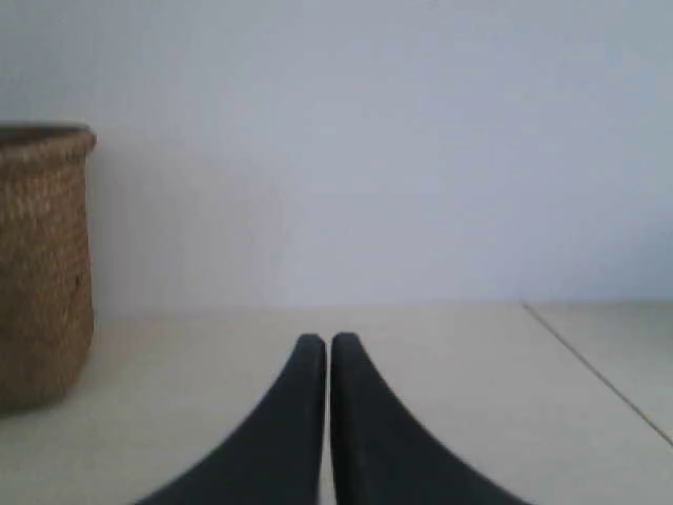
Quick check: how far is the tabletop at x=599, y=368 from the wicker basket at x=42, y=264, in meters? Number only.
0.577
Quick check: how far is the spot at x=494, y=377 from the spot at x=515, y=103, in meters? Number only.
0.324
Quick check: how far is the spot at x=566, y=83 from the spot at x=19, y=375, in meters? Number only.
0.665
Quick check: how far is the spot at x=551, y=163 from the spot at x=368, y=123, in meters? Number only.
0.243
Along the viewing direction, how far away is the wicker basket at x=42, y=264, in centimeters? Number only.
47.3
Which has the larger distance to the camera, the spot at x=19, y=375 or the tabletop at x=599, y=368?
tabletop at x=599, y=368
